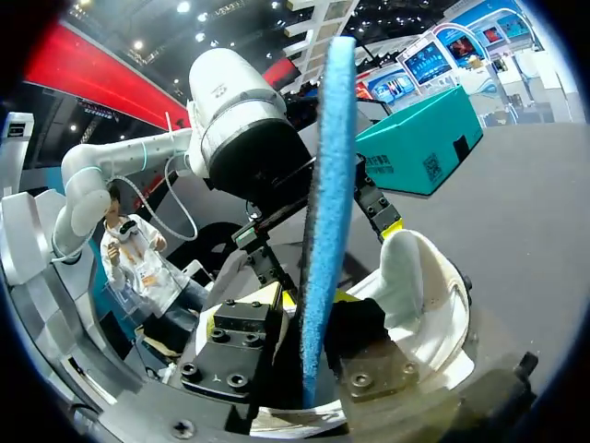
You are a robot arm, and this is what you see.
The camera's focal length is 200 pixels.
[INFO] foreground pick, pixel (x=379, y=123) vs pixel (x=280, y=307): pixel (x=280, y=307)
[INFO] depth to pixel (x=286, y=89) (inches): 230.9
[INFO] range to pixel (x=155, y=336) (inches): 40.0
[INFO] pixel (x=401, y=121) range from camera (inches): 23.2
